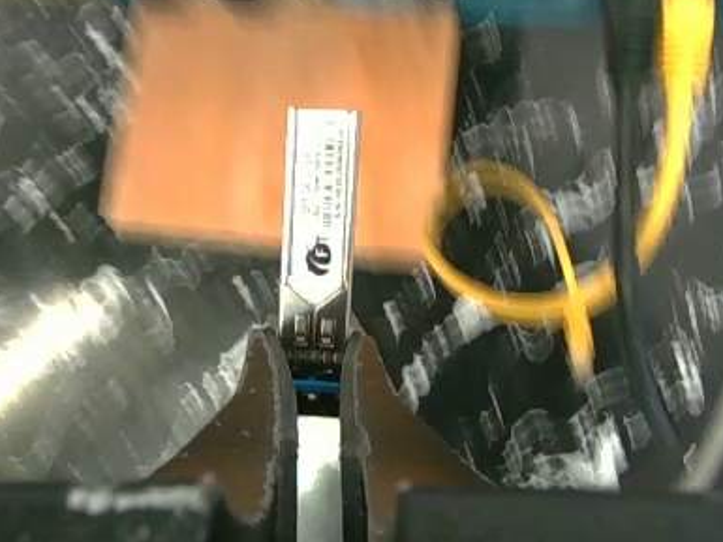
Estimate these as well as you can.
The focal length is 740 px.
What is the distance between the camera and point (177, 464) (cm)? 8.6
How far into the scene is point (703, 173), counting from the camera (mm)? 507
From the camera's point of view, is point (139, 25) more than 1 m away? no
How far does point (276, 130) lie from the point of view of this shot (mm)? 499
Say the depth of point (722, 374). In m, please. 0.493
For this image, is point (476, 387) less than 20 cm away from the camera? no
